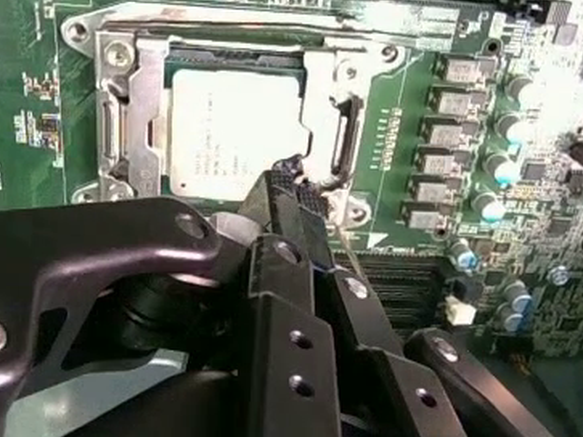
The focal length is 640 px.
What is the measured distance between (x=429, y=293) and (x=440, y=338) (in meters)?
0.12

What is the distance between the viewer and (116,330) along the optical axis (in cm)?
10.7

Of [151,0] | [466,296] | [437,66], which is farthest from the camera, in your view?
[466,296]

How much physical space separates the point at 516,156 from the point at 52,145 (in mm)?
154

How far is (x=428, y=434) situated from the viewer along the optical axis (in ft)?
0.29

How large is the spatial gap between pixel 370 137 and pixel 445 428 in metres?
0.13

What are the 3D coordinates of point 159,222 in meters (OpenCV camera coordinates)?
(-0.023, 0.001, 0.110)

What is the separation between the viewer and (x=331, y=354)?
9.8 centimetres

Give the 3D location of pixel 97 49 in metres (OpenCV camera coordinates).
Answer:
(-0.057, -0.049, 0.183)

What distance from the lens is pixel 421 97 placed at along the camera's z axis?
0.682 ft

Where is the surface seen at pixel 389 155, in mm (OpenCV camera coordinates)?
(32, -21, 216)

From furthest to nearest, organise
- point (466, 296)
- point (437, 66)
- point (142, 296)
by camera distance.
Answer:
point (466, 296), point (437, 66), point (142, 296)

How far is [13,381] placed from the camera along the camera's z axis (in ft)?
0.22

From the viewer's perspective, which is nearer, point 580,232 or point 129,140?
point 129,140

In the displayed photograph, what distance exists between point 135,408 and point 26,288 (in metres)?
0.02

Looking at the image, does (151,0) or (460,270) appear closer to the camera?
(151,0)

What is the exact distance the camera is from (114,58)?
0.18m

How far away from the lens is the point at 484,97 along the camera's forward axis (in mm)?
210

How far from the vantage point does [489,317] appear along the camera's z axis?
0.841ft

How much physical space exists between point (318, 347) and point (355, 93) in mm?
120

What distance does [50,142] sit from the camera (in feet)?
0.66

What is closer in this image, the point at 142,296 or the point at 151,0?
the point at 142,296

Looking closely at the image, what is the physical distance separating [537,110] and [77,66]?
0.15 metres
